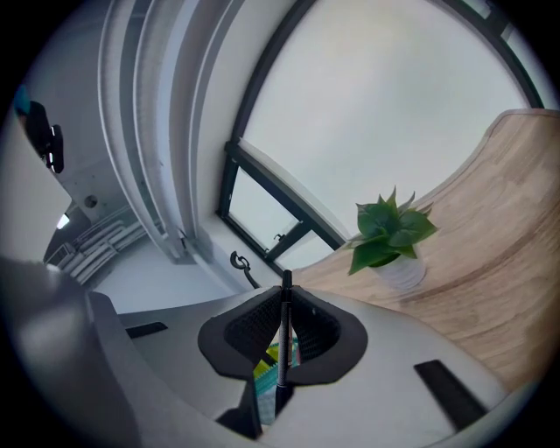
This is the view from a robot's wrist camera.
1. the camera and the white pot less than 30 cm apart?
Yes.
